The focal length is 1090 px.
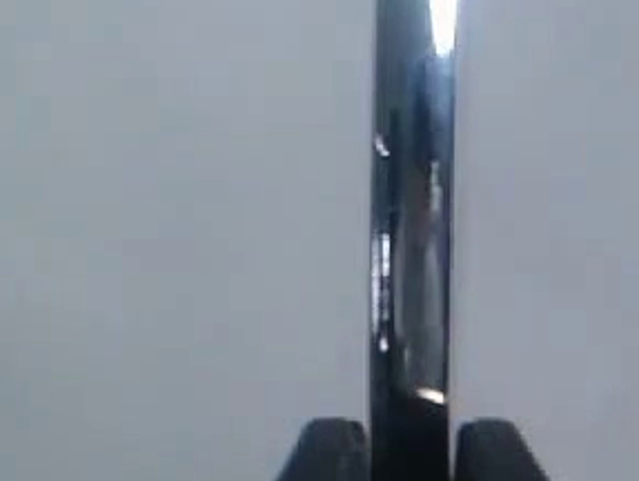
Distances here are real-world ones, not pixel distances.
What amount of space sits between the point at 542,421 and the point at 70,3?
0.227 metres

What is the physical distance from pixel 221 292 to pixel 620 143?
0.556 ft

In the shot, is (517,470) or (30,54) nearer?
(517,470)

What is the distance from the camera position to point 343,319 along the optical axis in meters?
0.382

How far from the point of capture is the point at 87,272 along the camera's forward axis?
0.453 metres

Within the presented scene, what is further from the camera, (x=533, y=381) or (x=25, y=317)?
(x=25, y=317)

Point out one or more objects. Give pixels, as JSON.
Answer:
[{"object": "silver table knife", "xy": [413, 105]}]

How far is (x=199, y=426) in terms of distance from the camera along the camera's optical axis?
0.443 m

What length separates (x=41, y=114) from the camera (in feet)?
1.441

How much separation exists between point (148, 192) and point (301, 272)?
0.073 meters

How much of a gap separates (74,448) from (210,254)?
0.444 ft

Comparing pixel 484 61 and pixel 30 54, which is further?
pixel 30 54

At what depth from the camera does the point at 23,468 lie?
20.48 inches

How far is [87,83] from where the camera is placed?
419mm

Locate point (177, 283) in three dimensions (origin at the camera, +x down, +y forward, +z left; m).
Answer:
(0.016, 0.426, 0.054)

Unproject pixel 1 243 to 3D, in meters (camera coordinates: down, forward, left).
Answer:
(0.001, 0.479, 0.134)

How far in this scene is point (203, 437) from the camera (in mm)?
443

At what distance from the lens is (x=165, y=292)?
16.99 inches
